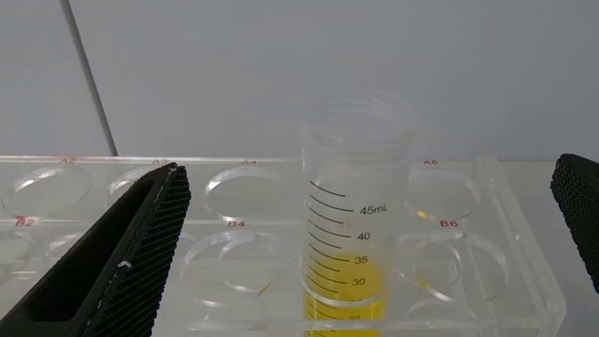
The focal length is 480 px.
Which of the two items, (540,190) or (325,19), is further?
(540,190)

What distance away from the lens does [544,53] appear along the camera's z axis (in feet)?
0.89

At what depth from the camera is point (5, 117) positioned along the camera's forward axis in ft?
1.02

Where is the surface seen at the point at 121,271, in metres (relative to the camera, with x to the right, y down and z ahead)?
(-0.033, 0.019, 0.090)

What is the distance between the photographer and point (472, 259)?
237mm

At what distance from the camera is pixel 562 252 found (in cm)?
24.5

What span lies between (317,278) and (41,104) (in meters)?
0.24

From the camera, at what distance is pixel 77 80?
11.57 inches

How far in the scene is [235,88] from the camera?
29.2 centimetres

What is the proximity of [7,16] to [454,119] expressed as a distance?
0.26 metres

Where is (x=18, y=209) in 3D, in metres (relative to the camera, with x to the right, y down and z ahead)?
(-0.116, 0.017, 0.208)

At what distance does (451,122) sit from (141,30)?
189mm

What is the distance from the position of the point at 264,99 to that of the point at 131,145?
94 mm

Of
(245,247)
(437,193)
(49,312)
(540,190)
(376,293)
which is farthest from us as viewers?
(540,190)

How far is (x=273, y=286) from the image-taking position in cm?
21.3

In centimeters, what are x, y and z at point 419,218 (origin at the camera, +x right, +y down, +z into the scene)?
(6.4, 2.7, 25.4)

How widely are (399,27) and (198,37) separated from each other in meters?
0.11

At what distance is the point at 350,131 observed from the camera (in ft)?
0.99

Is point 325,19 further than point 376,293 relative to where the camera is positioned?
Yes

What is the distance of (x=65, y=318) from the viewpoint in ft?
0.28

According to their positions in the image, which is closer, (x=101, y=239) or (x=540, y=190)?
(x=101, y=239)

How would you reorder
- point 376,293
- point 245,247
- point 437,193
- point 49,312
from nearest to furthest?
point 49,312, point 376,293, point 245,247, point 437,193

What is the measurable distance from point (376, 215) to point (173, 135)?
0.712 feet
